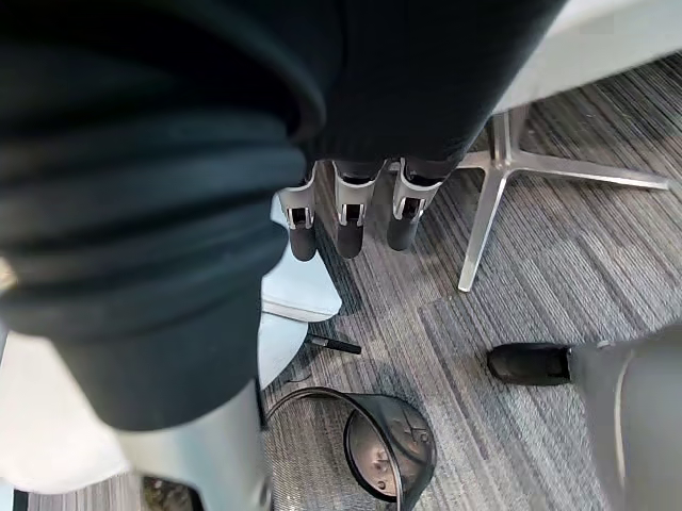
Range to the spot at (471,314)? Around 58.8 cm.
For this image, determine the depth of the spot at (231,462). Maybe 6.0 cm.
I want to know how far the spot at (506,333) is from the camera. It's roughly 55.4 cm from the lens.
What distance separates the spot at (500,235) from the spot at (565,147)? Around 18.8 cm.
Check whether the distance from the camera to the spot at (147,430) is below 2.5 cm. no
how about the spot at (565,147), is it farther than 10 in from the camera yes
